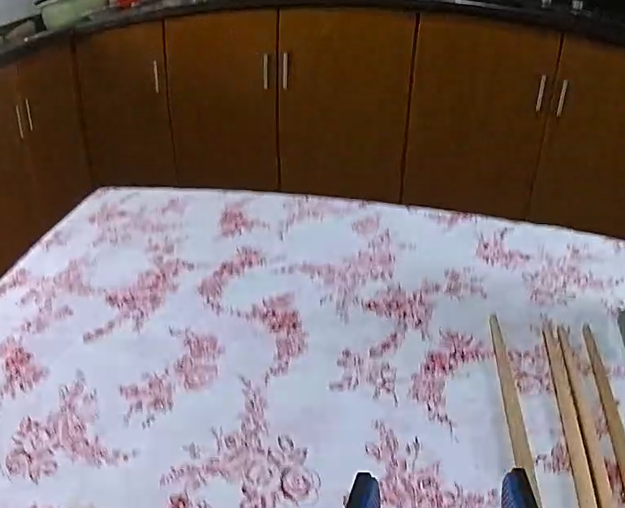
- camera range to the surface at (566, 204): 53in
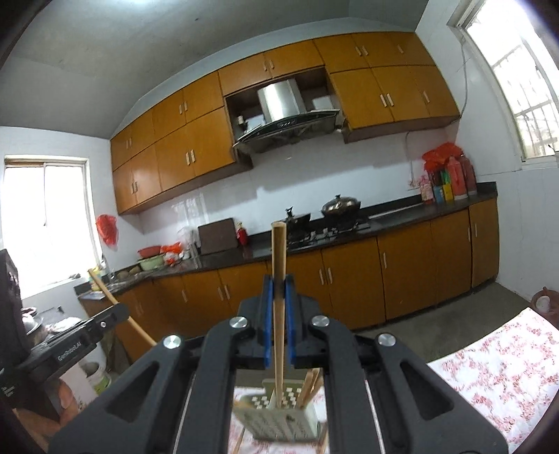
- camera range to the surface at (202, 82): 62in
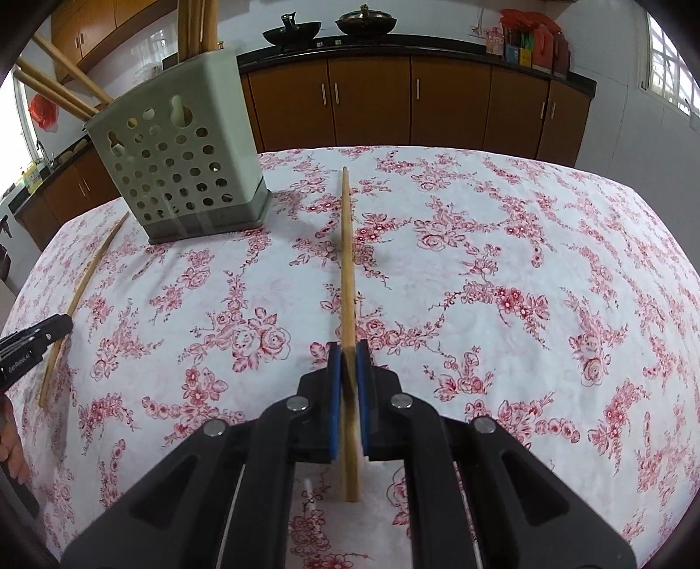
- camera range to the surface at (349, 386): 4in
